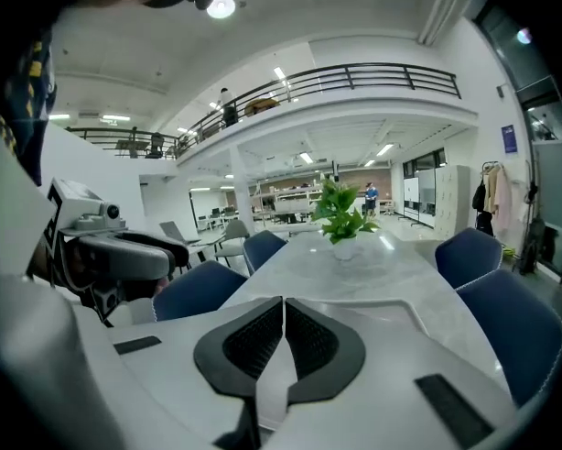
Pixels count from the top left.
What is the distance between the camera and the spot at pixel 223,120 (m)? Maybe 3.04 m.
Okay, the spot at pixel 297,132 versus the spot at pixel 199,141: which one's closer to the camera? The spot at pixel 297,132.
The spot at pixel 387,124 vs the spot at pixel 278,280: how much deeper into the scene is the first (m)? Estimated 1.76 m.
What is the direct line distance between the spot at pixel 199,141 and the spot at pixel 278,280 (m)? About 4.76 m apart.
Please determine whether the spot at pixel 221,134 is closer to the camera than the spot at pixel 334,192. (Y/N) N.
